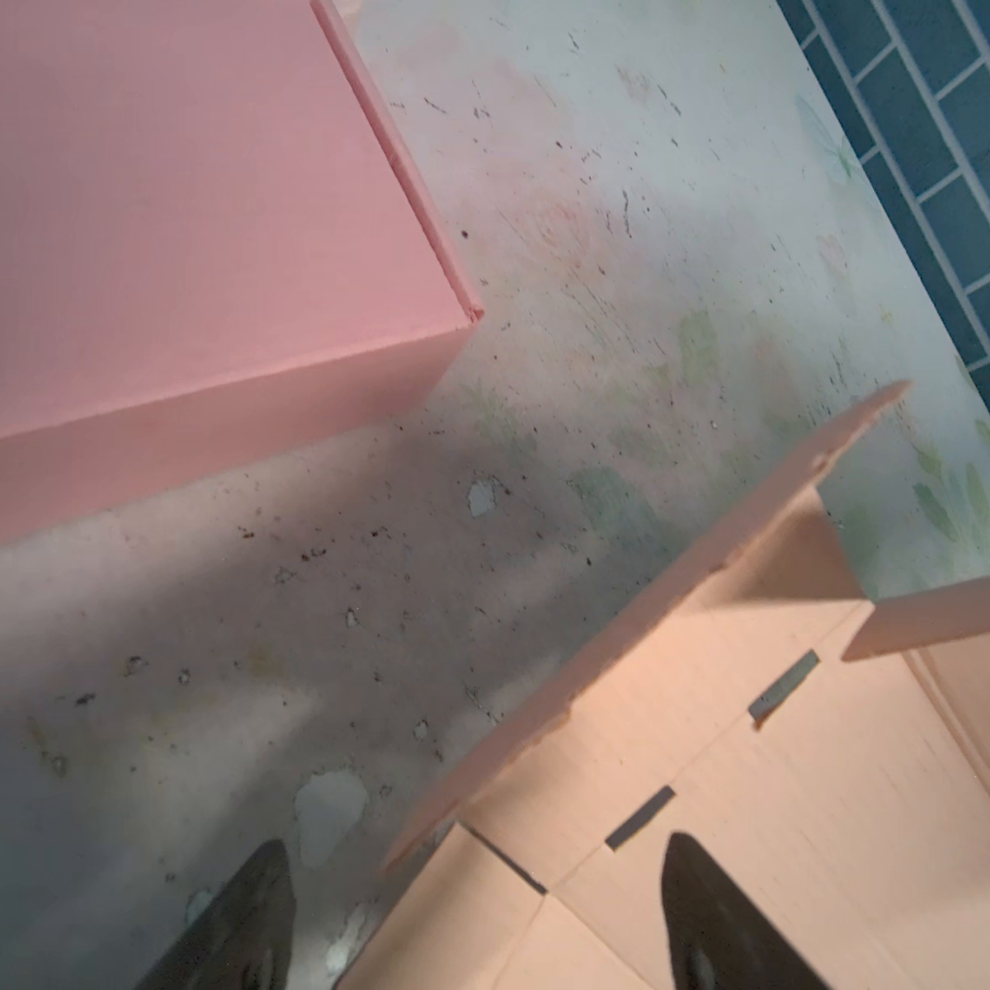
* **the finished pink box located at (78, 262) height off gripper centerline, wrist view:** 3 inches up
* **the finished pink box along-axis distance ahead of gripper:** 2 inches
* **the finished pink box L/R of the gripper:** left
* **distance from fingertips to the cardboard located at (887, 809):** 5 inches
